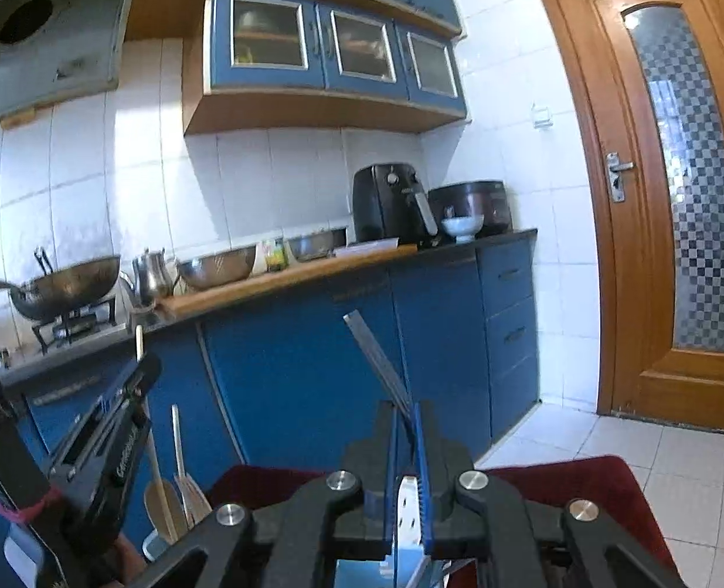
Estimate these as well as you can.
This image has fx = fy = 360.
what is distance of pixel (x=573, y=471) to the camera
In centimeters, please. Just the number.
33.4

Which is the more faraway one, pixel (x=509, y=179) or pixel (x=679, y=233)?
pixel (x=509, y=179)

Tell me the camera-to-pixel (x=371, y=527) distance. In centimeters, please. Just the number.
6.7

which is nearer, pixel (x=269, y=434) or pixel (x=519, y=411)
pixel (x=269, y=434)

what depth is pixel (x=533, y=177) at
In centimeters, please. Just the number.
127.3

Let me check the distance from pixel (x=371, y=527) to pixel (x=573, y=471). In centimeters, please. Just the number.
39.5

